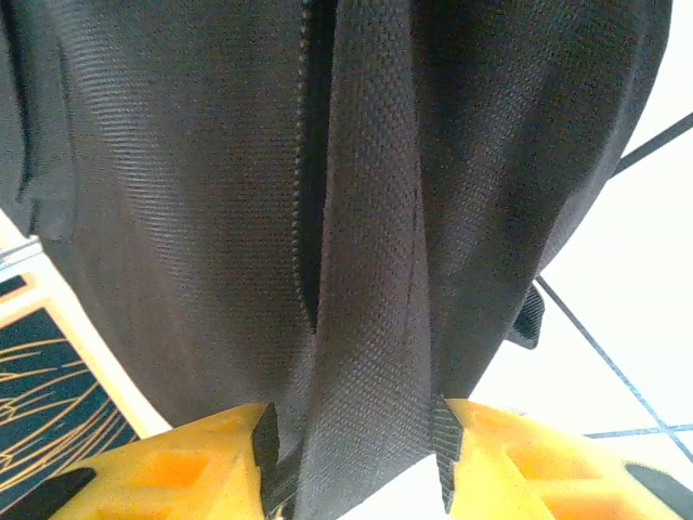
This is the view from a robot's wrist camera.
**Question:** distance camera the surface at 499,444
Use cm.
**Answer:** Around 6.9 cm.

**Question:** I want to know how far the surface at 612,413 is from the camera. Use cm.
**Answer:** Looks like 18.7 cm.

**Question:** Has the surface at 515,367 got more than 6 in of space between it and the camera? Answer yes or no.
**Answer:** Yes.

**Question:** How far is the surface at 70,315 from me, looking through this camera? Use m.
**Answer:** Its depth is about 0.691 m.

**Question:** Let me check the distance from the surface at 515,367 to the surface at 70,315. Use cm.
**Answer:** Estimated: 71.8 cm.

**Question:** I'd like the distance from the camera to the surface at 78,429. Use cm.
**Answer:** It's roughly 63.6 cm from the lens.

